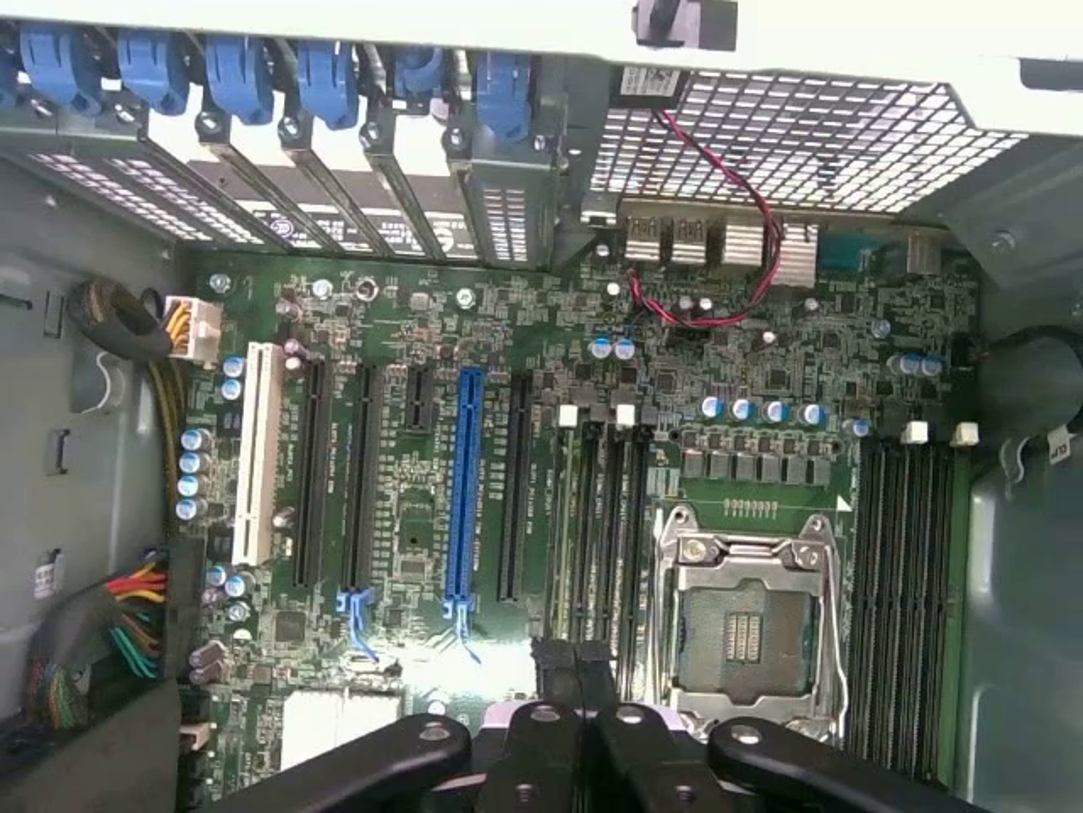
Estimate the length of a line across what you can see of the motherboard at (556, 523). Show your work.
Physical size: about 27.2 cm
Edge pixels: (185, 525), (858, 522)
Size in the image = sqrt((858 - 185)^2 + (525 - 522)^2) = 673 px
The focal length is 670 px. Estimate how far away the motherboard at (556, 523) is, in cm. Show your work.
Depth = focal length * physical size / size in the image = 670 * 27.2 / 673 = 27.1 cm
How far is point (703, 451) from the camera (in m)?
0.269
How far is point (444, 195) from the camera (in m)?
0.191
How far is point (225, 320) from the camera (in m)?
0.269
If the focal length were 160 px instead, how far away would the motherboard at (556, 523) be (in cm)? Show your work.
Depth = focal length * physical size / size in the image = 160 * 27.2 / 673 = 6.5 cm
